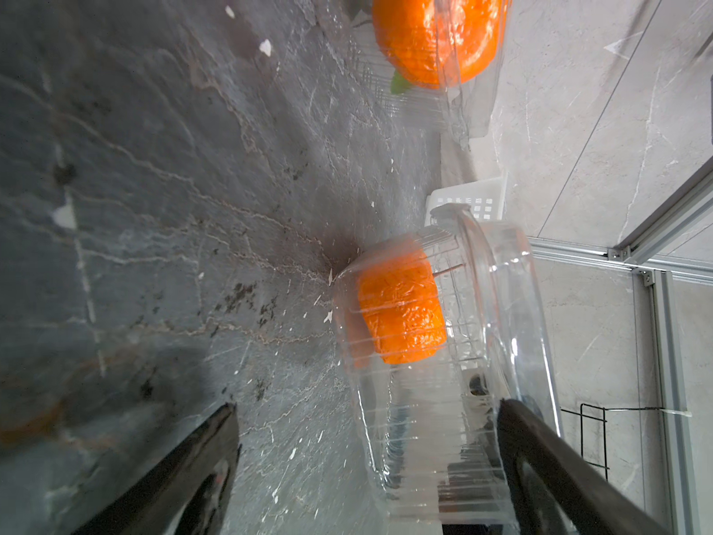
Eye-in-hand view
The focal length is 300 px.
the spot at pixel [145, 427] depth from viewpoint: 87 mm
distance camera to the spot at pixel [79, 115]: 61 mm
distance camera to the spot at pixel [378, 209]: 243 mm
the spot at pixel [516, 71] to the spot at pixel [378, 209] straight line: 306 mm
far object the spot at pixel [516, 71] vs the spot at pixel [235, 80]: the spot at pixel [516, 71]
